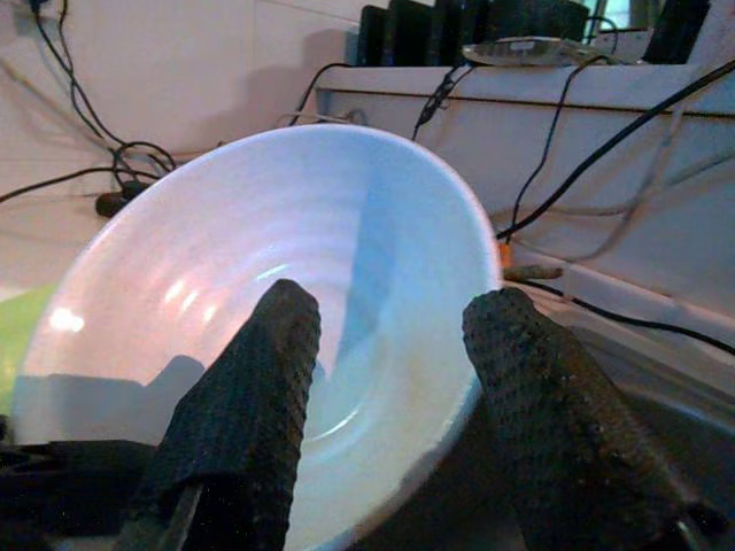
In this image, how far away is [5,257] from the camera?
48.2 cm

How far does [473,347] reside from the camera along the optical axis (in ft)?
0.321

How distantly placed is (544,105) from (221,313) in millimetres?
421

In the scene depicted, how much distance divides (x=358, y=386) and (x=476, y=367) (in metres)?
0.086

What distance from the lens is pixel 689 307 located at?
414 millimetres

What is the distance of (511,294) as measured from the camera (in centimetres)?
9.5

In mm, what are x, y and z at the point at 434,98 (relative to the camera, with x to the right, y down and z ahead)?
(81, -208, 556)

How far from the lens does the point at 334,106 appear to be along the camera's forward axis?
85.0cm

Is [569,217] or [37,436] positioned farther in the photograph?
[569,217]

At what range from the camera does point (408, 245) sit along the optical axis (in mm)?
179

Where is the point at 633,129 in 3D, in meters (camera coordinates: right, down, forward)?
(0.216, -0.115, 0.373)

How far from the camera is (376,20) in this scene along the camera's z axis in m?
0.791

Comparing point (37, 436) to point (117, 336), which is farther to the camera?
point (117, 336)

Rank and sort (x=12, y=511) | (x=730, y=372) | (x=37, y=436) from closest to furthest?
1. (x=12, y=511)
2. (x=37, y=436)
3. (x=730, y=372)

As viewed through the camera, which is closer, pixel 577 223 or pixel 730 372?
pixel 730 372

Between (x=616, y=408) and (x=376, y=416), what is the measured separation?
0.106 meters

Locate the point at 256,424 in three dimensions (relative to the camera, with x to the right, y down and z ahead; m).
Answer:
(-0.015, 0.021, 0.062)

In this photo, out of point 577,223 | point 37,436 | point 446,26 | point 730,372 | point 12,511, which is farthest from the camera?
point 446,26

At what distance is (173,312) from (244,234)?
0.046 metres

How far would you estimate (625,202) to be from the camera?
1.425 ft

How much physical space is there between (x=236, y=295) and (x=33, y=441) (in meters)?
0.090

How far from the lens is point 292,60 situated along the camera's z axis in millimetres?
821

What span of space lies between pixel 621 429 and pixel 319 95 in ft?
2.872
